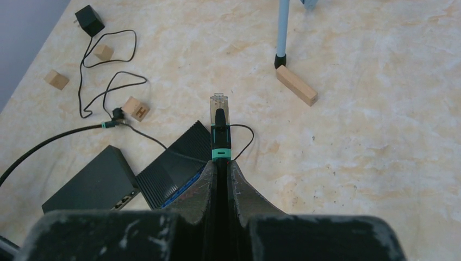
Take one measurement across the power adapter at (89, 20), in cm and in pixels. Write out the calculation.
Real size ~ 5.1 cm
Edge pixels: (81, 27), (98, 15)
Size in the image = sqrt((98 - 81)**2 + (27 - 15)**2) = 21 px
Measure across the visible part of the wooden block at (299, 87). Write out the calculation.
Real size ~ 7.9 cm
Edge pixels: (276, 69), (316, 101)
Size in the image = sqrt((316 - 276)**2 + (101 - 69)**2) = 51 px
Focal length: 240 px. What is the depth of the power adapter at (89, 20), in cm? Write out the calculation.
Distance = focal length * real size / size in the image = 240 * 5.1 / 21 = 58.3 cm
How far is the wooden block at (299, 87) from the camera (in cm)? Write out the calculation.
Distance = focal length * real size / size in the image = 240 * 7.9 / 51 = 37.2 cm
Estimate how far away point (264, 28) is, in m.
0.44
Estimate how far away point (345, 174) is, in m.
0.31
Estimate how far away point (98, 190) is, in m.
0.38
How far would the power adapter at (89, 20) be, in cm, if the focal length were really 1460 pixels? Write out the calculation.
Distance = focal length * real size / size in the image = 1460 * 5.1 / 21 = 354.6 cm
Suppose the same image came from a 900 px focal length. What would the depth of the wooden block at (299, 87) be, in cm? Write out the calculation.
Distance = focal length * real size / size in the image = 900 * 7.9 / 51 = 139.4 cm
